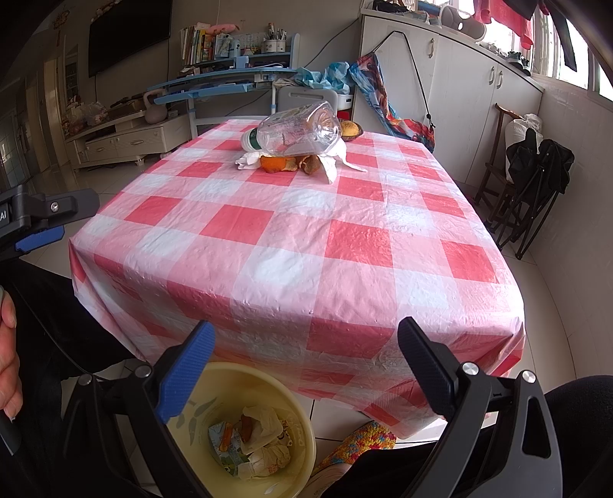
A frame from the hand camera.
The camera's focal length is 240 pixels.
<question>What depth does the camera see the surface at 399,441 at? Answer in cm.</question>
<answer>37.2</answer>
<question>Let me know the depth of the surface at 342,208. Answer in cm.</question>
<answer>23.6</answer>
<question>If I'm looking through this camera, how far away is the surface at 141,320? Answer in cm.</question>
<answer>24.1</answer>
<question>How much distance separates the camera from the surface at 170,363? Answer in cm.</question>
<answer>6.9</answer>
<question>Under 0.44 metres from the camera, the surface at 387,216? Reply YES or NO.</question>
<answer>YES</answer>
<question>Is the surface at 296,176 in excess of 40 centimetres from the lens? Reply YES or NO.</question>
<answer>NO</answer>
